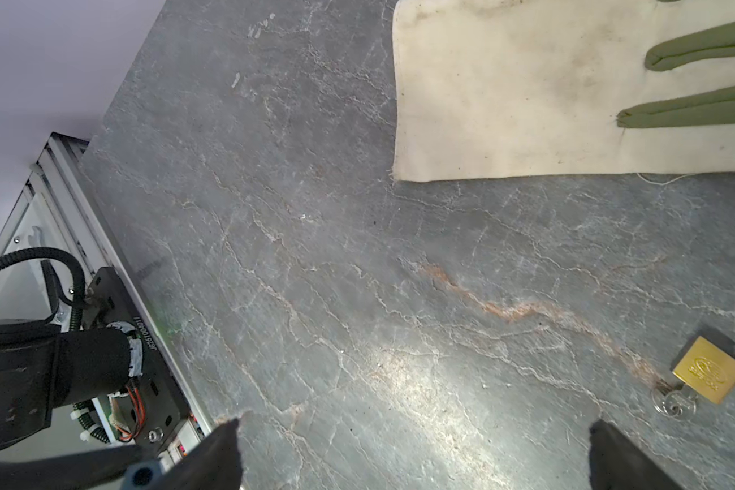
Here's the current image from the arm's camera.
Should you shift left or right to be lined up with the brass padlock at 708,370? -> Right.
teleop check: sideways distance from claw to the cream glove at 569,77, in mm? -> Right by 104 mm.
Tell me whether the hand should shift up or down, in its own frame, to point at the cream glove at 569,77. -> Up.
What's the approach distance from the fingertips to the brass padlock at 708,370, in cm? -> ~8.6 cm.
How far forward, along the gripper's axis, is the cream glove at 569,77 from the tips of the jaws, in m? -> ~0.199 m.
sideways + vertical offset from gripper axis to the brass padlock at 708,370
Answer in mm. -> Right by 159 mm, then down by 66 mm.
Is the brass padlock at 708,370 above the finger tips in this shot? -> Yes.
